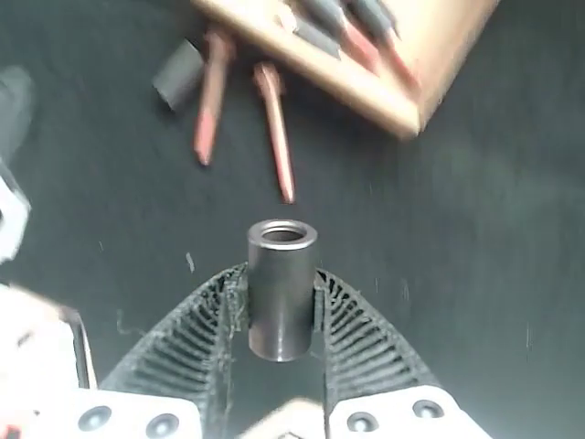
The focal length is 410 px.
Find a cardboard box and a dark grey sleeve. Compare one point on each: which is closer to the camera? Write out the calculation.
Cardboard box: at (384, 91), depth ≈ 24.0 cm
Dark grey sleeve: at (281, 303), depth ≈ 11.7 cm
Compare the depths: 11.7 < 24.0
Closer: dark grey sleeve
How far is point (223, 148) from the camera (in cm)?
28.4
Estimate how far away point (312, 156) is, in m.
0.28
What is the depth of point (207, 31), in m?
0.28
